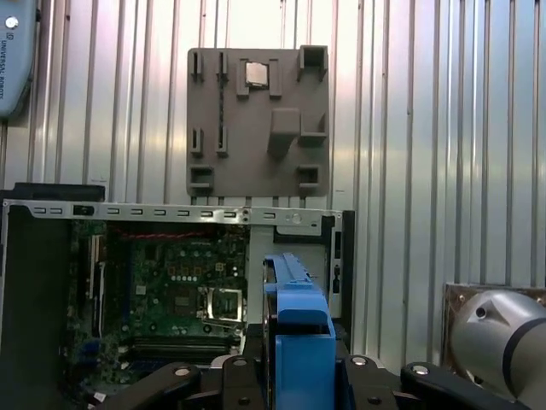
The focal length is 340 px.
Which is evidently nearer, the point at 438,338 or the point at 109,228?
the point at 109,228

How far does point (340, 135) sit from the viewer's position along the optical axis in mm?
507

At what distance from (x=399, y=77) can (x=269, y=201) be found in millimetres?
276

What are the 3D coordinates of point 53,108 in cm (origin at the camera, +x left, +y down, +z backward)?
(32.1, -14.9, -49.2)

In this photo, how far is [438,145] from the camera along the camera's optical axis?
0.51m

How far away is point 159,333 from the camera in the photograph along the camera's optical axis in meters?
0.47

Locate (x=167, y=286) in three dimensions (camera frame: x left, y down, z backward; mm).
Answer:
(145, 107, -471)

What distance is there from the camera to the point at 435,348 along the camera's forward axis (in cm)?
50.2

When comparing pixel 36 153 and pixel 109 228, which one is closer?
pixel 109 228

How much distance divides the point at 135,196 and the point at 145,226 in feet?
0.60

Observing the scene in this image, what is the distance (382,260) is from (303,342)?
0.41 m

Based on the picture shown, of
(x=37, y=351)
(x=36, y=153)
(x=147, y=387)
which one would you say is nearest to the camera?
(x=147, y=387)

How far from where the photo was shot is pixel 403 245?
0.50m

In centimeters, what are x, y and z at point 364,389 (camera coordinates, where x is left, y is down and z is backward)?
(-2.7, 5.1, -9.6)

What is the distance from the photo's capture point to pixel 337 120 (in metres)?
0.51

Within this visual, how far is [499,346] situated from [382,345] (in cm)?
14.8

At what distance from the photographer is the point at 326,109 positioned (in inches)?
19.63

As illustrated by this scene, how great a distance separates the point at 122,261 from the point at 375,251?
1.169 feet

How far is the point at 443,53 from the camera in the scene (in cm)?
51.8

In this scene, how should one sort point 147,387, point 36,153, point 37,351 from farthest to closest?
point 36,153, point 37,351, point 147,387

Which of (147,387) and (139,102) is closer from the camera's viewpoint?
(147,387)

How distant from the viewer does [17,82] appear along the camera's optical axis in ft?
1.49

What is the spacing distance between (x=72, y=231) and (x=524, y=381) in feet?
1.96
